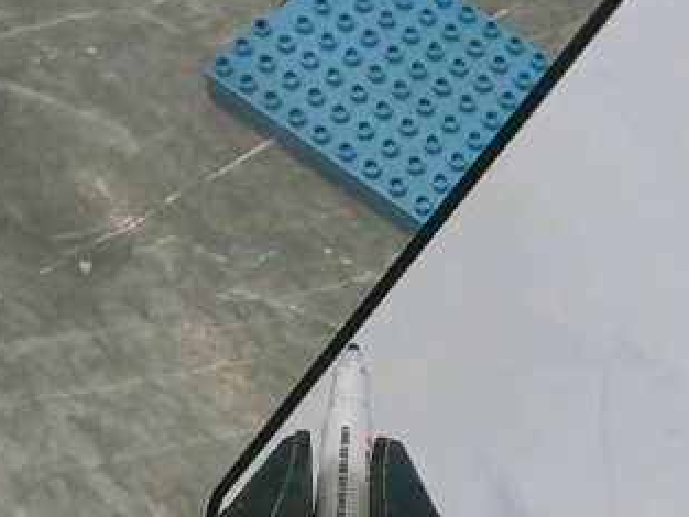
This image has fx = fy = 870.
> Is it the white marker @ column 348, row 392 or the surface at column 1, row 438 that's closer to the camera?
white marker @ column 348, row 392
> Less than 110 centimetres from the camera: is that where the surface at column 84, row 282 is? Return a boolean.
true
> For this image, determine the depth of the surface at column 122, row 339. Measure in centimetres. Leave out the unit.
42.2
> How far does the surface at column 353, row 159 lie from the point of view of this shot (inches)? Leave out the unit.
17.7
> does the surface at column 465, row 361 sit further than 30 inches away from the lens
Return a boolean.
false
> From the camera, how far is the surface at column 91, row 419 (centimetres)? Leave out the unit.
40.5
